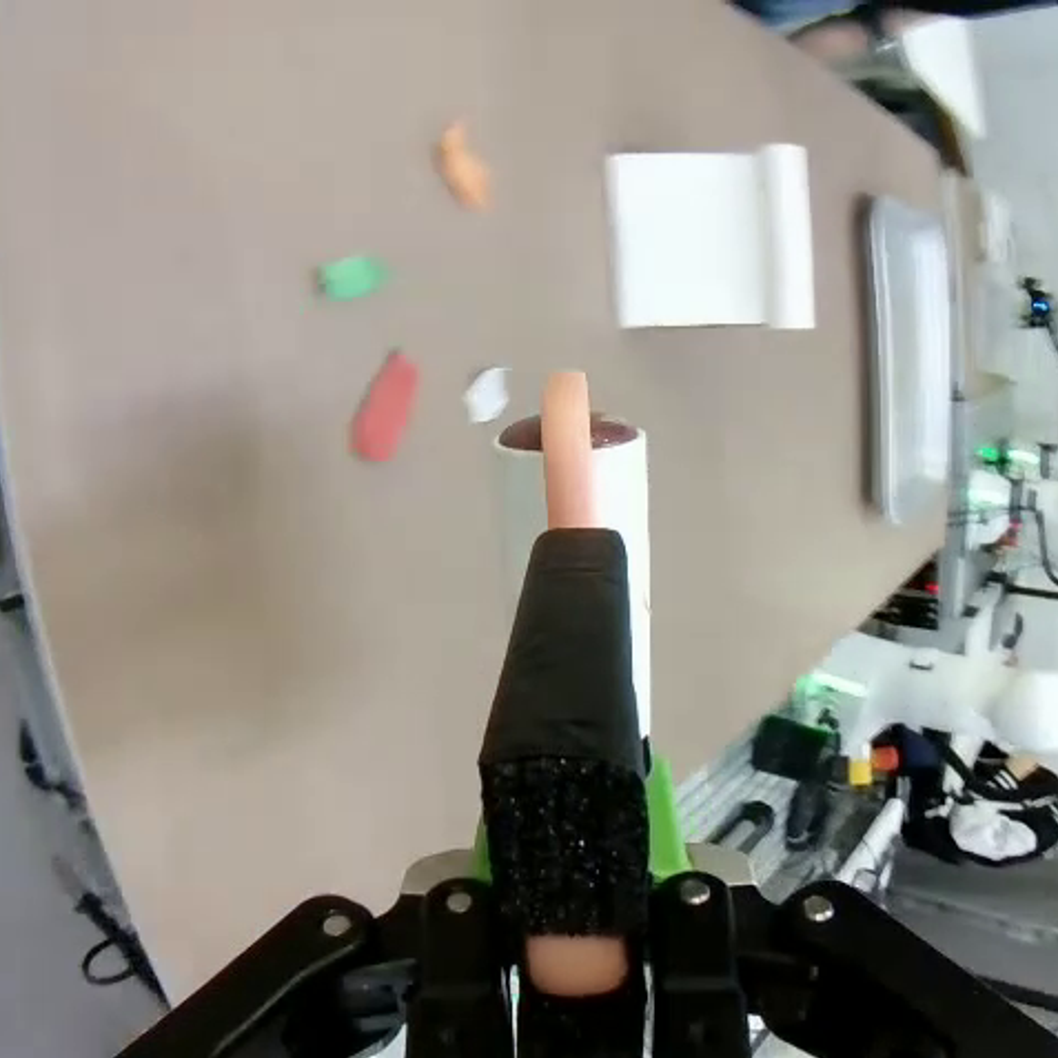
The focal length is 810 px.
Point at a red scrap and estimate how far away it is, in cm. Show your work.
Pixel: (384, 409)
Opposite edges: (365, 459), (405, 358)
Size in the image = √((405 - 365)² + (459 - 358)²) = 109 px
True size ≈ 4.9 cm
Depth = focal length × true size / size in the image = 810 × 4.9 / 109 = 36.4 cm
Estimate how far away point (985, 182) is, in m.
2.96
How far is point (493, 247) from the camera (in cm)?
37.5
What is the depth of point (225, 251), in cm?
27.6
